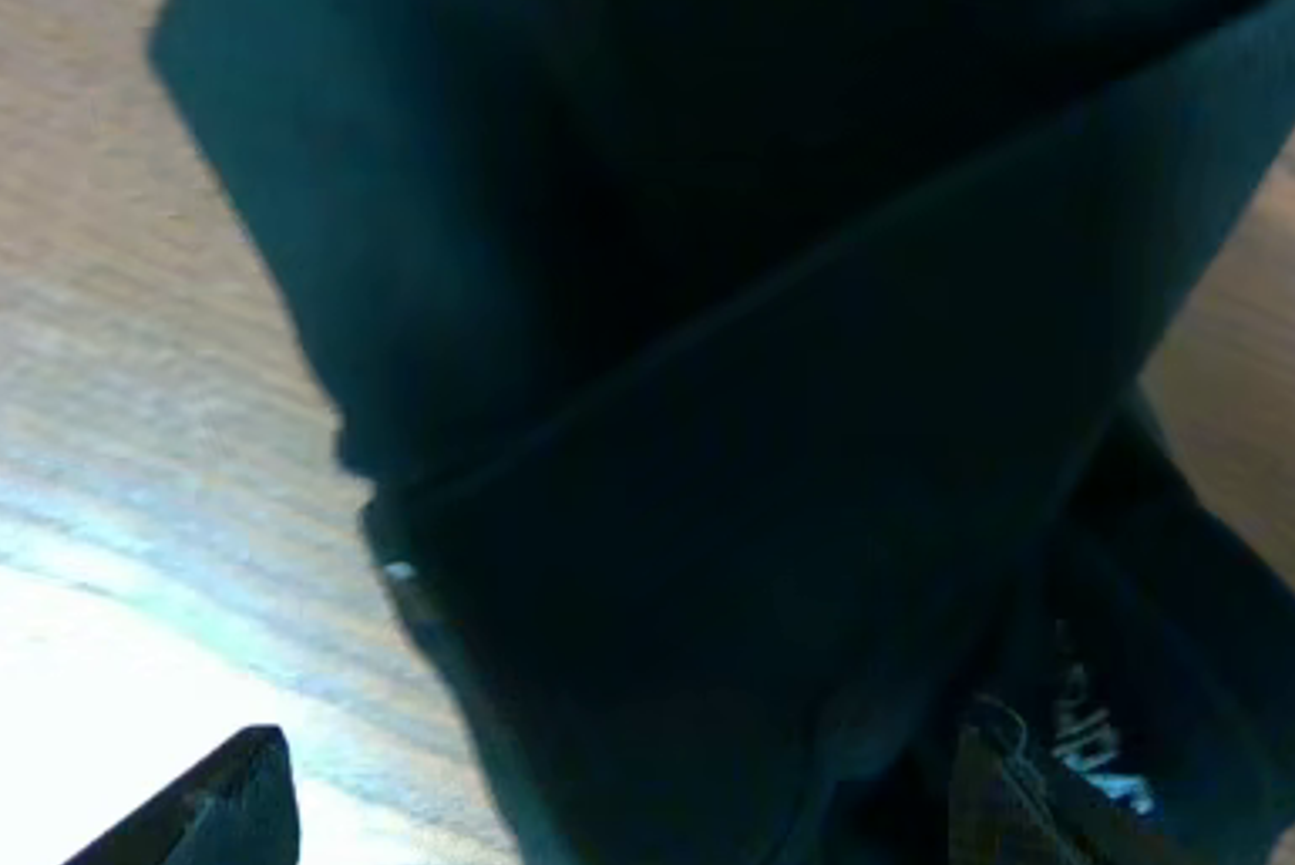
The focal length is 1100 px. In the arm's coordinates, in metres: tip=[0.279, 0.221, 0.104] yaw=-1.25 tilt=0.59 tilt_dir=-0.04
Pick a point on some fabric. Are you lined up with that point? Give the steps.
Fabric: at (570, 65)
Going straight down, the gripper lands at: (478, 664)
Error right in the image ≈ 0.007 m
Error up in the image ≈ 0.096 m
Image right, in the arm's axes = (cos(yaw), sin(yaw)) = (cos(-1.25), sin(-1.25)) = (0.315, -0.949)
Image up, in the arm's axes = (-sin(yaw), cos(yaw)) = (0.949, 0.315)
Move = error right × image right + error up × image up = 0.007 × (0.315, -0.949) + 0.096 × (0.949, 0.315) = (0.093, 0.024) m
Goal = tip + move = (0.279, 0.221) + (0.093, 0.024) = (0.372, 0.245) m
Length of the move = √(0.093² + 0.024²) = 0.096 m
Lined up (within 0.02 m)? 0.096 ≥ 0.02, so no
